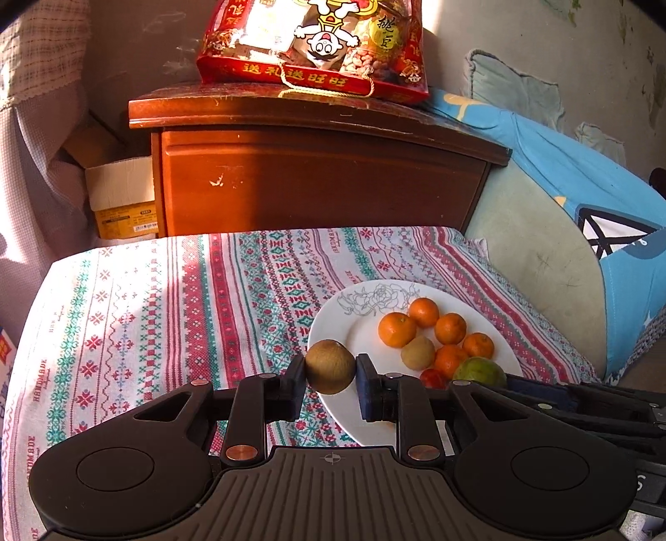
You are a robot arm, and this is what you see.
> Give the range difference of pixel (475, 185) relative to pixel (150, 456). No need to be exact. Tell me briefly.
Something like 372mm.
> i need the depth for pixel (105, 196)
No need to be exact. Tell me briefly.
365mm from the camera.
> Less than 55mm between the lens and pixel (329, 355)? Write 1 for yes and 0 for no.
0
> Length of the straight line joining pixel (345, 397) and pixel (150, 456)? No need to be exact. Tell me briefly.
It comes to 172mm.
